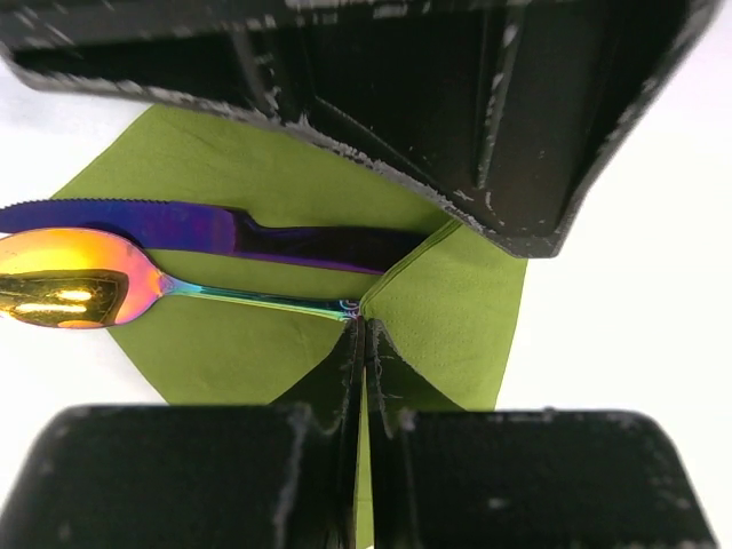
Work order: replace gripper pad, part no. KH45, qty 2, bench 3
I'd like the distance from the camera to the surface at 498,277. Tell me briefly.
Close to 16.6 cm.
Tell me the distance between the camera and the paper napkin near 229,344. Tell me briefly.
Depth: 18.6 cm.
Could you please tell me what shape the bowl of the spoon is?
Oval
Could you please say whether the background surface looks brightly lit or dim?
Brightly lit, almost washed out
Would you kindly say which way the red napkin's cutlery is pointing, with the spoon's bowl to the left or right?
Left, but the napkin is green
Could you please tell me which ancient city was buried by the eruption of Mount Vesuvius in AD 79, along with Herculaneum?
Pompeii
how far is it the surface at 129,254 to the paper napkin near 229,344
Tell me briefly.
approx 5.3 cm
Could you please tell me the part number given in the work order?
KH45
